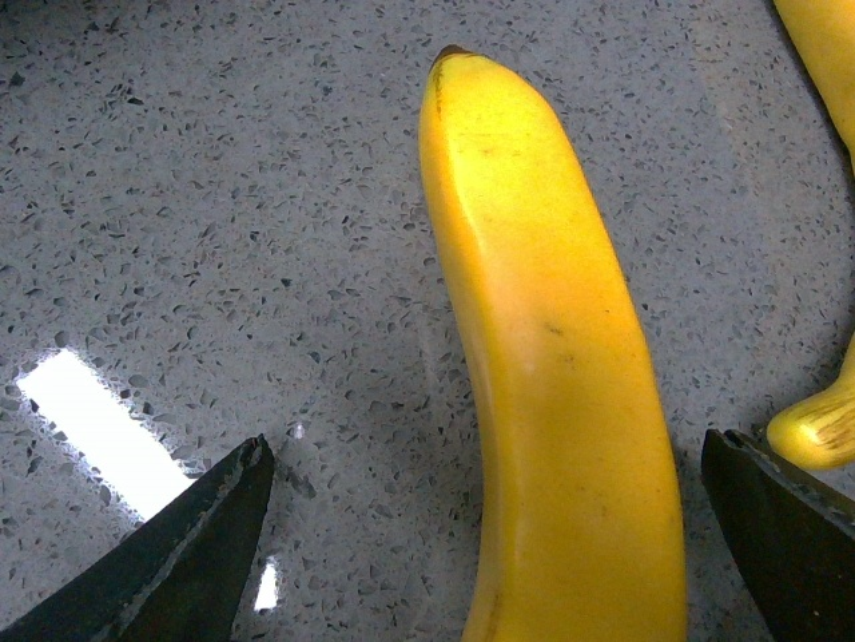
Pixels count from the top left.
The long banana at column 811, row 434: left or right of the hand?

right

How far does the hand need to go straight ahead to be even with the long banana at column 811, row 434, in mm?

14

